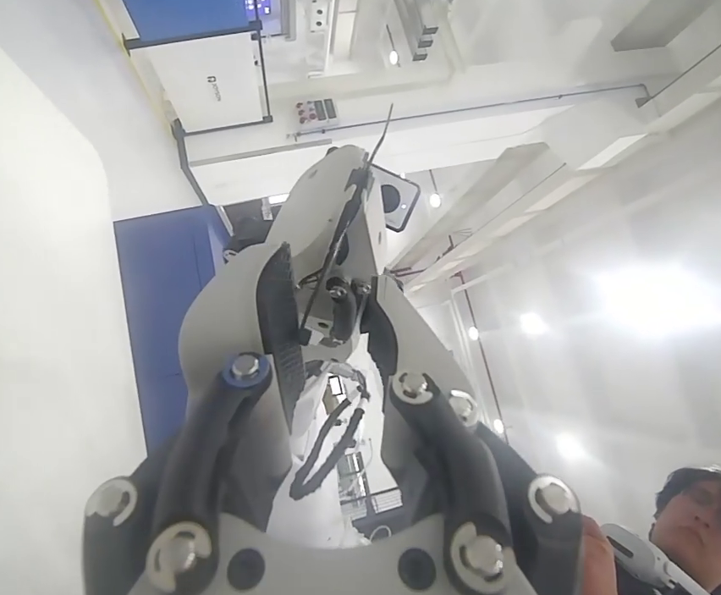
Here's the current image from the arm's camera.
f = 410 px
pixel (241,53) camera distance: 363.5cm
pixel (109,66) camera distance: 268.2cm
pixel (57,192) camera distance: 48.1cm
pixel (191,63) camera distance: 354.5cm
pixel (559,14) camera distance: 469.8cm
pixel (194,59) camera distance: 351.9cm
